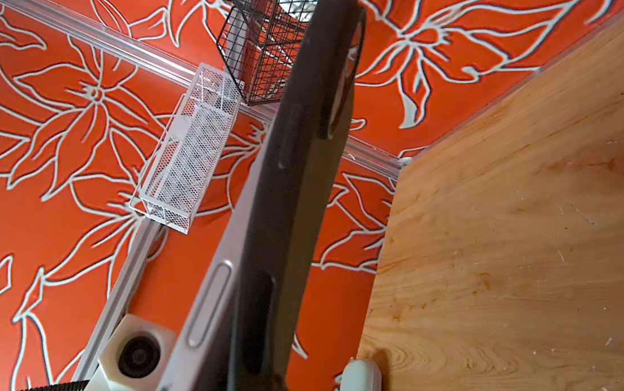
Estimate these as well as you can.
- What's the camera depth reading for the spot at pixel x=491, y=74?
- roughly 58.0 centimeters
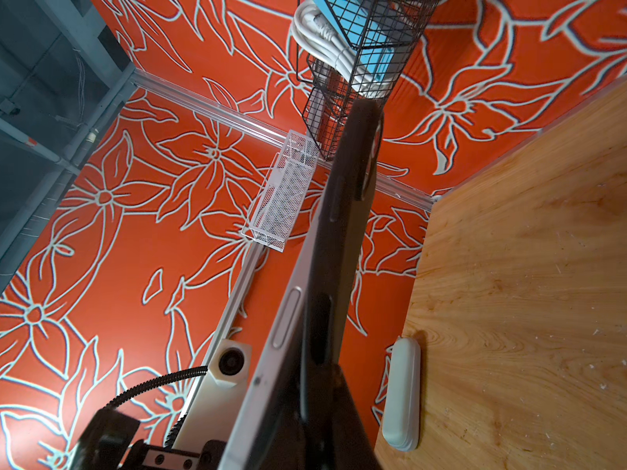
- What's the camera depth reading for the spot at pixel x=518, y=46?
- roughly 36.2 centimeters
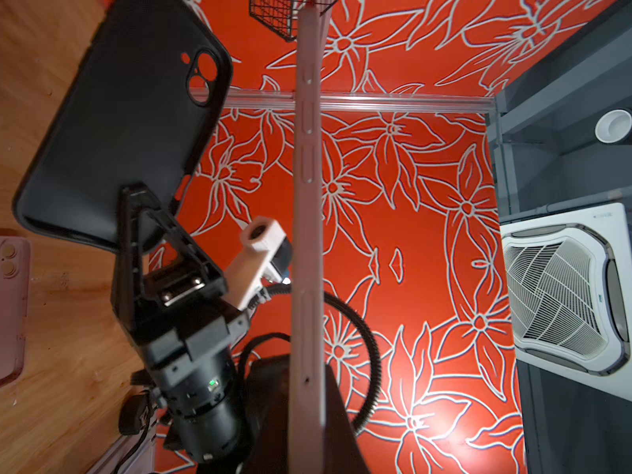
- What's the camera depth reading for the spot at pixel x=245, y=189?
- roughly 71.2 centimeters
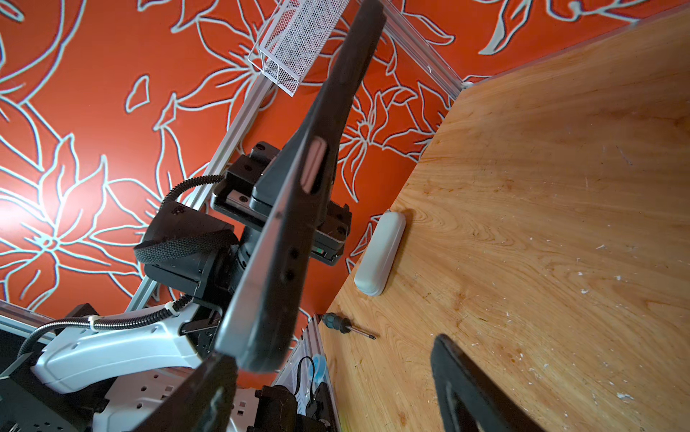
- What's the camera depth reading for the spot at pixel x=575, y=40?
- roughly 41.8 centimeters
